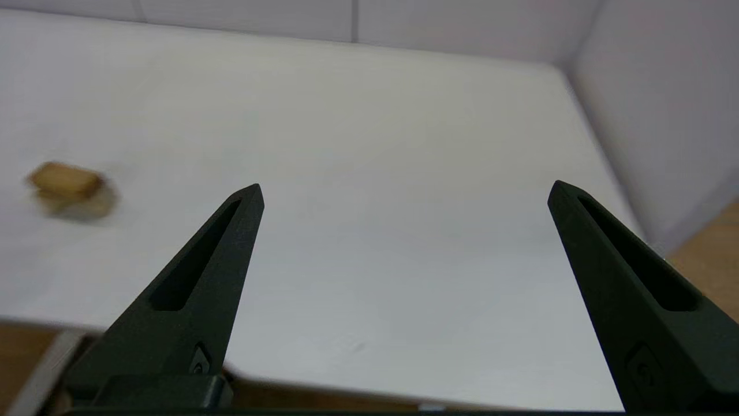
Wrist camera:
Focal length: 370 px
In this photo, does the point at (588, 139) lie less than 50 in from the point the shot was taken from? Yes
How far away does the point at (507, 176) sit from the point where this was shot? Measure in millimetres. 448 mm
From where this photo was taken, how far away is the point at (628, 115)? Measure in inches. 18.9 in
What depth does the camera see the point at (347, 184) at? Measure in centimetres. 42.3 cm
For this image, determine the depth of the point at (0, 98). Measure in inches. 19.7 in
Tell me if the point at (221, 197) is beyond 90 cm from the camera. No
